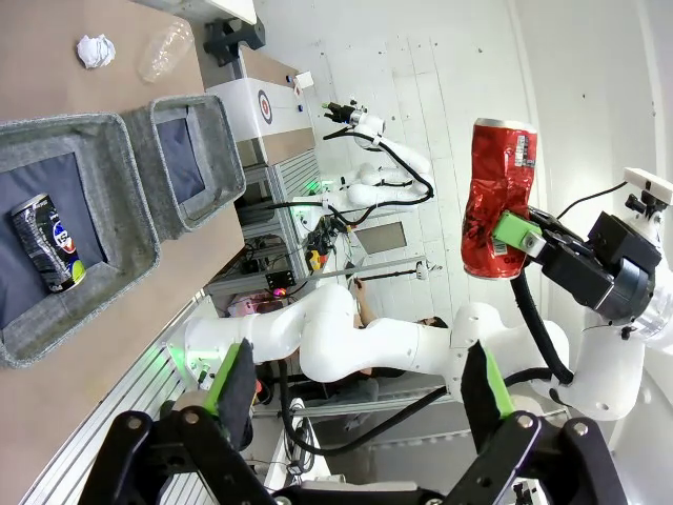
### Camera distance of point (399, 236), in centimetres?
276.7 centimetres

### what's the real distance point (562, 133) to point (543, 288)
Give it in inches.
63.4 inches

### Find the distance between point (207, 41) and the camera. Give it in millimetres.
2756 millimetres

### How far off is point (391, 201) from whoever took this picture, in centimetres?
185.1 centimetres

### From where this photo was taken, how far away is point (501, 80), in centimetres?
290.2 centimetres

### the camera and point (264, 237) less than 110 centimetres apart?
no

